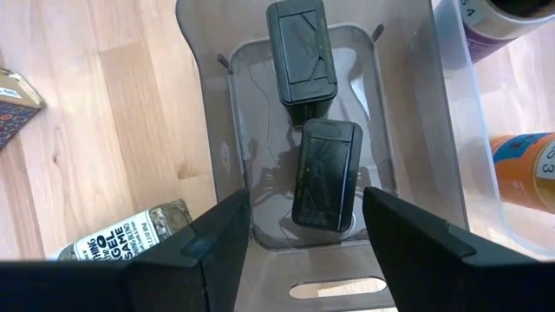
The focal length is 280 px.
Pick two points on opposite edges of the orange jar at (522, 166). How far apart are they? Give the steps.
Physical size: about 4.3 cm
Endpoints: (522, 134), (522, 205)
Apparent size = 205 - 134 = 71 px
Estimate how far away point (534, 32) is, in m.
0.22
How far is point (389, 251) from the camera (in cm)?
8.5
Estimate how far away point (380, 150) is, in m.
0.23
